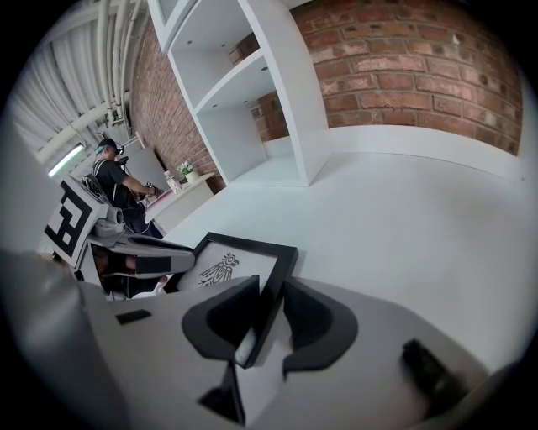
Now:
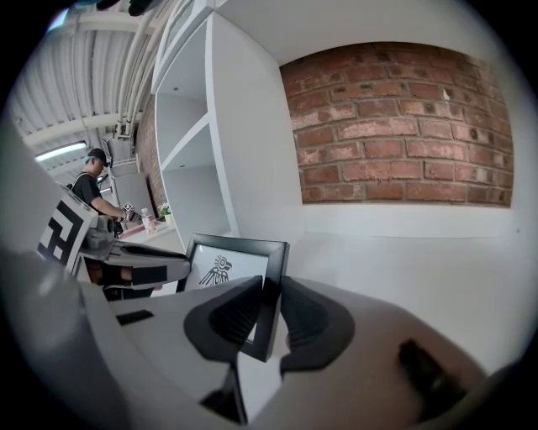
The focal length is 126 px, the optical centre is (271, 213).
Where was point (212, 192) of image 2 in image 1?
[242, 130]
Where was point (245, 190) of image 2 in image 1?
[296, 103]
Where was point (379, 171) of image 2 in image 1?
[393, 100]
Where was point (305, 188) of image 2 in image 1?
[328, 116]
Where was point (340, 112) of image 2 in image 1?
[353, 48]
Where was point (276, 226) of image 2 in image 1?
[315, 137]
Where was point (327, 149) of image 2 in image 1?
[344, 80]
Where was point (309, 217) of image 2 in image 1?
[335, 139]
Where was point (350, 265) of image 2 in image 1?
[375, 167]
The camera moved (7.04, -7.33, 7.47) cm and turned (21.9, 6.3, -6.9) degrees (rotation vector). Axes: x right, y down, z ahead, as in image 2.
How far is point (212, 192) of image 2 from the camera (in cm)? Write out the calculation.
In image 1: (242, 130)
Lens distortion: too large to triangulate
Estimated depth: about 39.7 cm
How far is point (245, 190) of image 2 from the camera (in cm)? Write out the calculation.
In image 1: (296, 103)
Lens distortion: too large to triangulate
Estimated depth: about 15.8 cm
